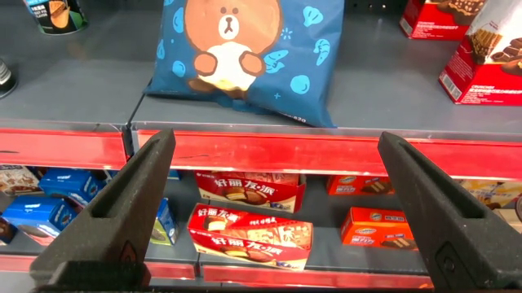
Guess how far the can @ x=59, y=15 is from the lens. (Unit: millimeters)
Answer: About 365 mm from the camera.
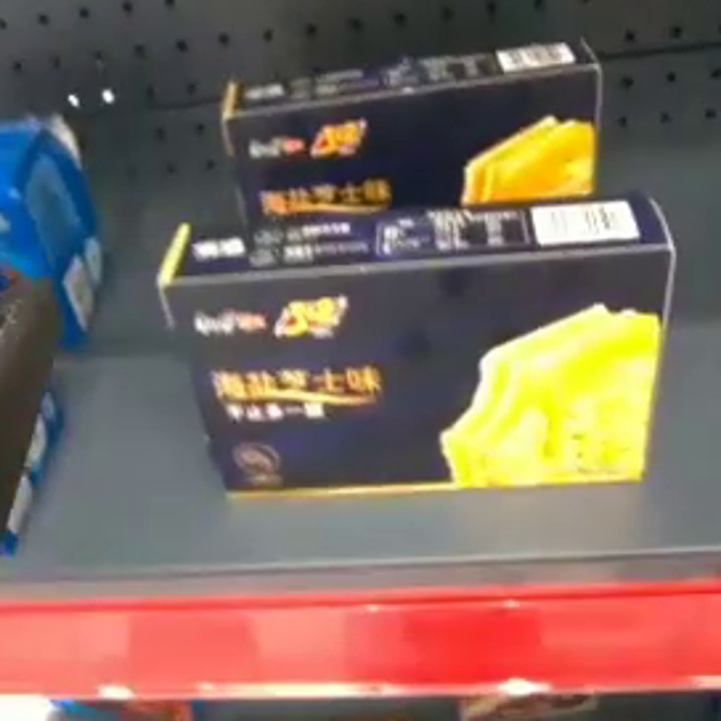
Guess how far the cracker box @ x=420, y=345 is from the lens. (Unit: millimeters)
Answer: About 291 mm from the camera.
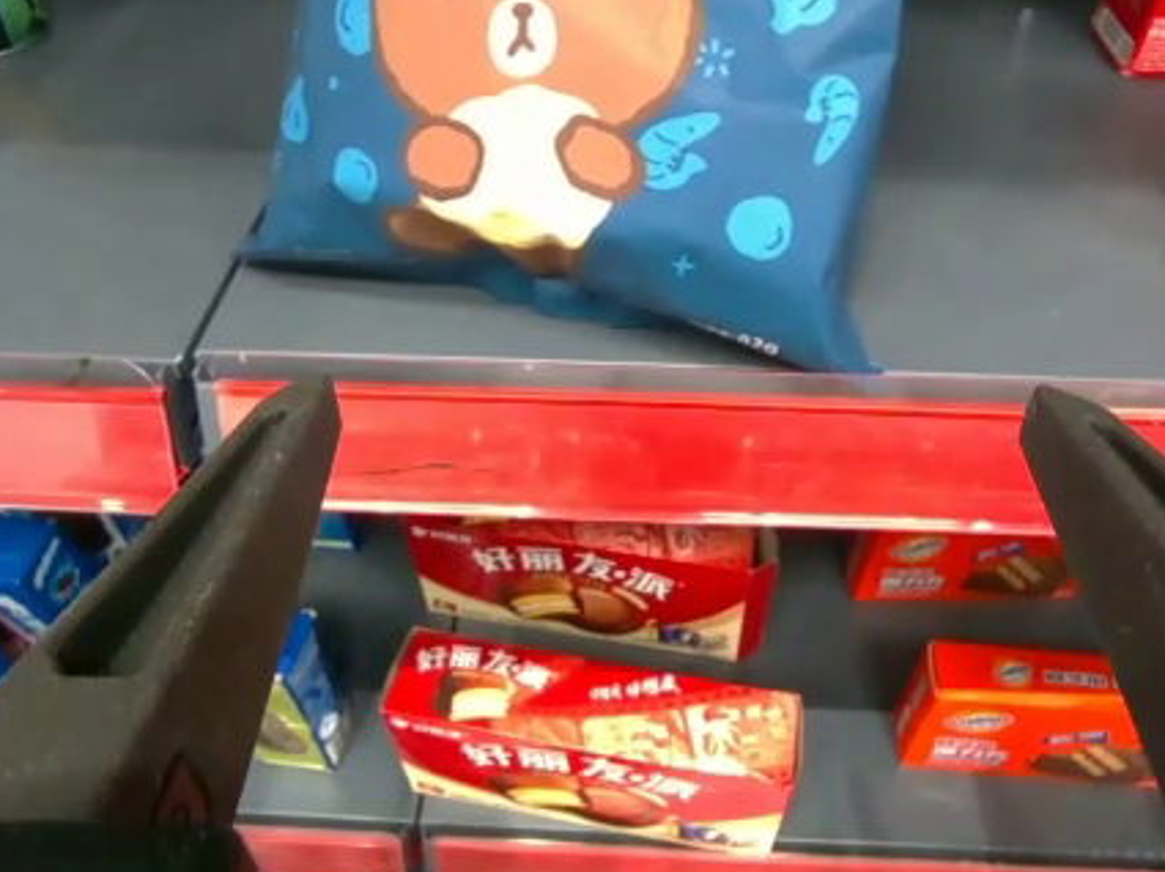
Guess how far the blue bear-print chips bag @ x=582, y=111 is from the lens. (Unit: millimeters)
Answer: About 210 mm from the camera.
